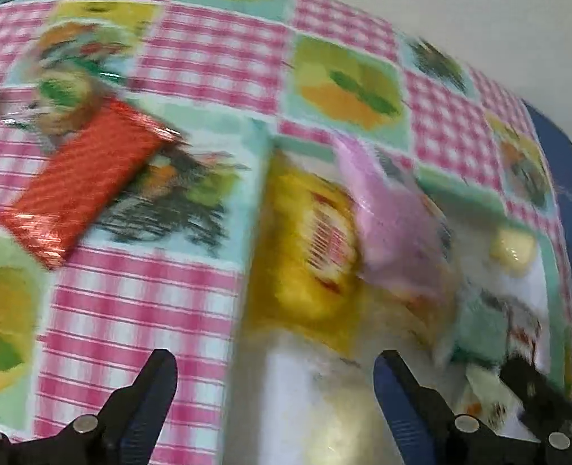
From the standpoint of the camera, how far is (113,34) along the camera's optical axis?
0.25 meters

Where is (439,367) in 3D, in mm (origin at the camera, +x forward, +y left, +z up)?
(217, -111, -94)

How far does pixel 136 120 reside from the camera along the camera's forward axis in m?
0.22

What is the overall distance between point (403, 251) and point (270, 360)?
98mm

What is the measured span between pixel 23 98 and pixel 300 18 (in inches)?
10.79

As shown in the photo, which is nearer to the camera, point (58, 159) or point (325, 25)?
point (58, 159)

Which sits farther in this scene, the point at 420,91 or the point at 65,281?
the point at 420,91

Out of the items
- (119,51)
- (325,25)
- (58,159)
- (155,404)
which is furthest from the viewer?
(325,25)

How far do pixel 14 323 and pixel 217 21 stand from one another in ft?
0.99

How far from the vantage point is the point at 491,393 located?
192mm

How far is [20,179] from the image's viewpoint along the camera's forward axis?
0.19 meters

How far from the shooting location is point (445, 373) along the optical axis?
21.6cm

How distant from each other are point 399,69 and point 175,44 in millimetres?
227

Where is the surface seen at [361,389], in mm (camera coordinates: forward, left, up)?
(198, -48, -97)

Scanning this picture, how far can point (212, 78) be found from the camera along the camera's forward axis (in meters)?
0.26

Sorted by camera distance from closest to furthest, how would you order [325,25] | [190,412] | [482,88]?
[190,412]
[325,25]
[482,88]

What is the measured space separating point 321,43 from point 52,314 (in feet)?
1.06

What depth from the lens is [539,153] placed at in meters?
0.39

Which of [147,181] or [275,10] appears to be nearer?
[147,181]

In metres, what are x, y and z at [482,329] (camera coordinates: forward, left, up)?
(0.208, -0.138, -0.065)

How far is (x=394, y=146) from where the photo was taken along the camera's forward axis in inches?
11.27

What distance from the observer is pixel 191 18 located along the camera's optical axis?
27.6 cm

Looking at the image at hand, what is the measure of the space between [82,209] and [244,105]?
14.3cm
